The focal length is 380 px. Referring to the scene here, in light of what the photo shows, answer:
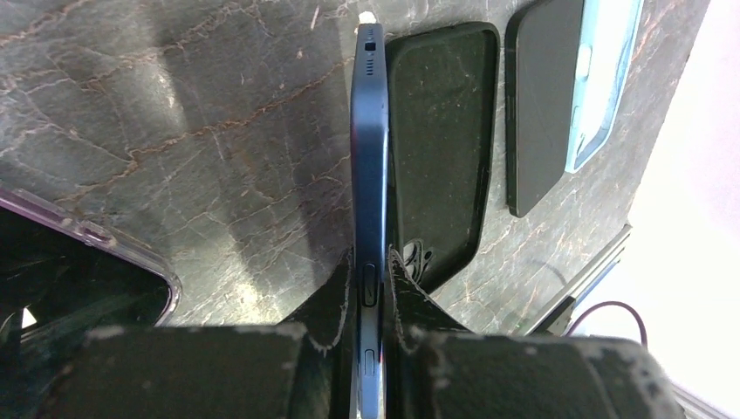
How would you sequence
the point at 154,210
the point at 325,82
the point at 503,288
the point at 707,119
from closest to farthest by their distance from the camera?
the point at 154,210
the point at 325,82
the point at 503,288
the point at 707,119

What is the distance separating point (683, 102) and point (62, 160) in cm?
63.7

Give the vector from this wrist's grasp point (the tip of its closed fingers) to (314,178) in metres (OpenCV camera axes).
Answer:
(-0.024, -0.032, 0.009)

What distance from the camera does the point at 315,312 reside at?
0.09 m

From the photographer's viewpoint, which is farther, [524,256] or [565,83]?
[524,256]

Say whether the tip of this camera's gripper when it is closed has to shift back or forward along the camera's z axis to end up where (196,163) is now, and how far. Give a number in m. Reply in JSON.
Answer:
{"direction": "back", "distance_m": 0.025}

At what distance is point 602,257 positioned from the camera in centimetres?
57.7

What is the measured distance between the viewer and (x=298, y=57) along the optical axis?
0.434ft

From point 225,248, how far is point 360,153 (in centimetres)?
8.8

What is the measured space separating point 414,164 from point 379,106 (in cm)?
11.6

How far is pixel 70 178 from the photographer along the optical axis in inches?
4.06

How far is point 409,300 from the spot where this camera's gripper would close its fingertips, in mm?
58

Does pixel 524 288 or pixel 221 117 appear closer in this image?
pixel 221 117

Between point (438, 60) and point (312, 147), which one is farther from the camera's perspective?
point (438, 60)

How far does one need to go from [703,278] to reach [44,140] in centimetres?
77.8

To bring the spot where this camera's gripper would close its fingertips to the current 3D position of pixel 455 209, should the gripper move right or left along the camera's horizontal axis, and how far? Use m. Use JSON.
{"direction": "right", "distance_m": 0.051}

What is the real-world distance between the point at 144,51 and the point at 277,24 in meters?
0.04

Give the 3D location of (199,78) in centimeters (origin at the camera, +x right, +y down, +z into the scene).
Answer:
(-5.4, -4.0, 11.4)

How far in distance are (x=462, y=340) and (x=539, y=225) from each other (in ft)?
1.14

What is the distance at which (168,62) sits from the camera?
107 millimetres

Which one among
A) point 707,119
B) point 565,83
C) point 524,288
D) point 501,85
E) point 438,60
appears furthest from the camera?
point 707,119

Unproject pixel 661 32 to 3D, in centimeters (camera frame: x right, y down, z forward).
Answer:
(27.5, -17.1, 35.9)

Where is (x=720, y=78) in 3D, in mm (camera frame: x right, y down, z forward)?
(436, -167, 473)

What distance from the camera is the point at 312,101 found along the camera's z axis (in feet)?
0.47

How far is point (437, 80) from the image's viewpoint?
0.591 ft

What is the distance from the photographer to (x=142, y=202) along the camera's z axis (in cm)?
11.8

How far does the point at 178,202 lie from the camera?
0.410 ft
